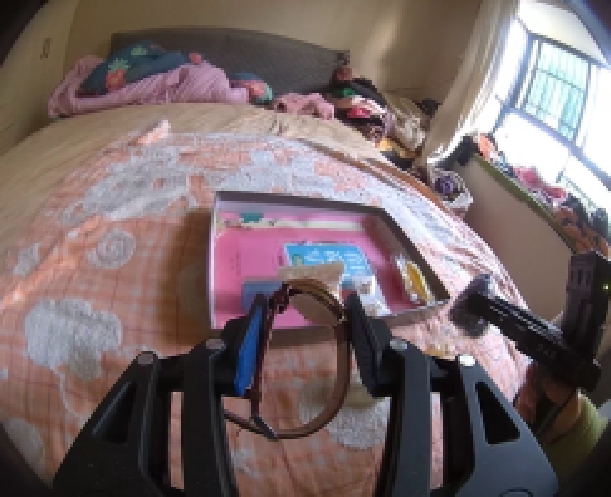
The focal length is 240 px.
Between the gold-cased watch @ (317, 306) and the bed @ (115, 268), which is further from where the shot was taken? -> The bed.
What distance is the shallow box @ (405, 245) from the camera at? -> Roughly 375 mm.
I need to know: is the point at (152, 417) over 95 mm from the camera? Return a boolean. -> False
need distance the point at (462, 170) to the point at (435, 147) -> Roughly 395 mm.
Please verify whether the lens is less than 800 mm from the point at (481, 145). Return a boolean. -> False
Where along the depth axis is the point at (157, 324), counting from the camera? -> Roughly 185 mm.
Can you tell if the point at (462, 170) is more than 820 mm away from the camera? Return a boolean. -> True
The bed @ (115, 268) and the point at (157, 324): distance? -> Roughly 102 mm.
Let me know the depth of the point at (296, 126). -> Roughly 1014 mm.
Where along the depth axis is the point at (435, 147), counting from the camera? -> Roughly 1496 mm.
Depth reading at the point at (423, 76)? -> Roughly 1742 mm.
